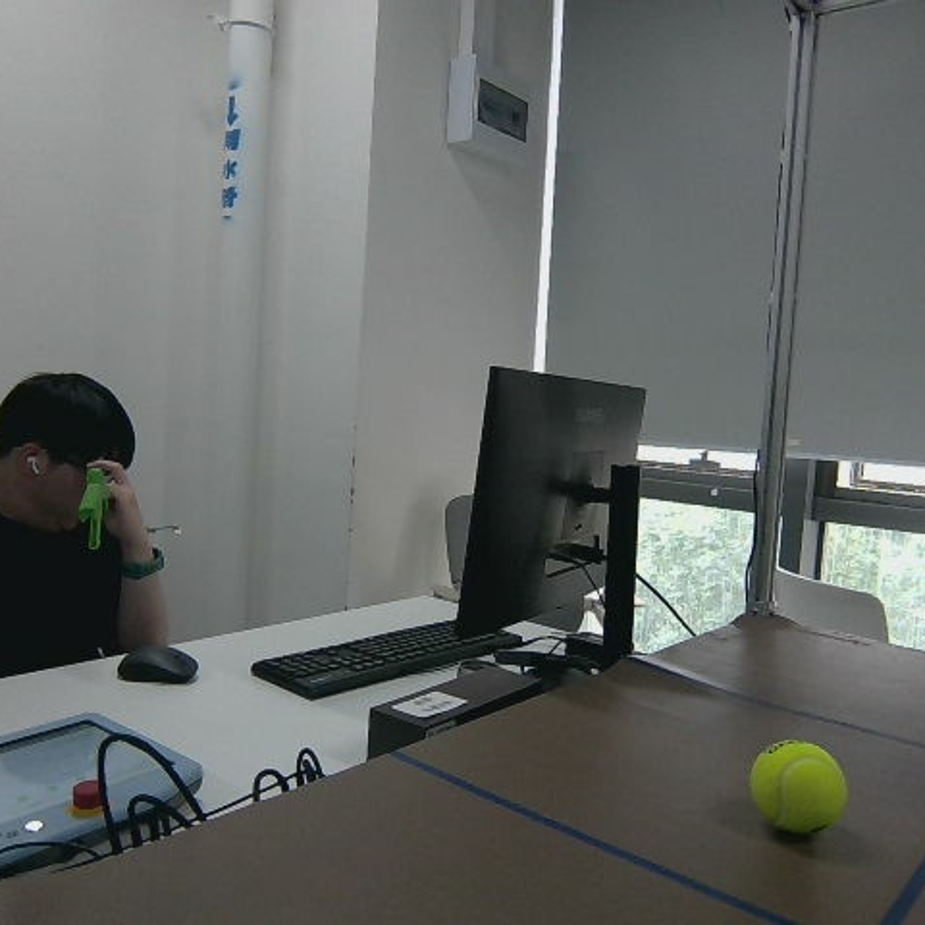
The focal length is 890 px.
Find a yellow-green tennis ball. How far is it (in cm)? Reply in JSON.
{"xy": [798, 789], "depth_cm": 67.1}
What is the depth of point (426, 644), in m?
1.472
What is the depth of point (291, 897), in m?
0.573
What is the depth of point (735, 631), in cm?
139.3
